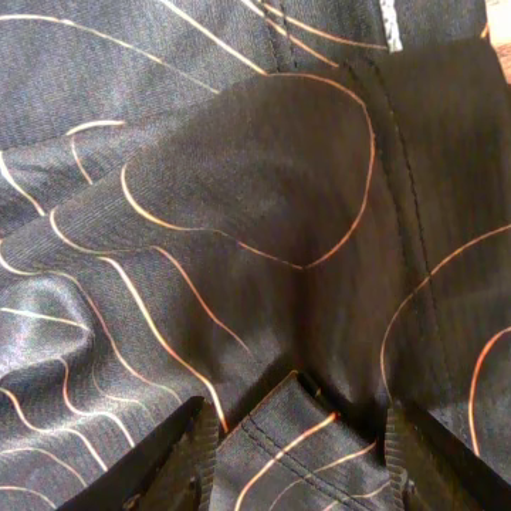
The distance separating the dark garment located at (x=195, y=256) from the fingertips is 4.1 cm.
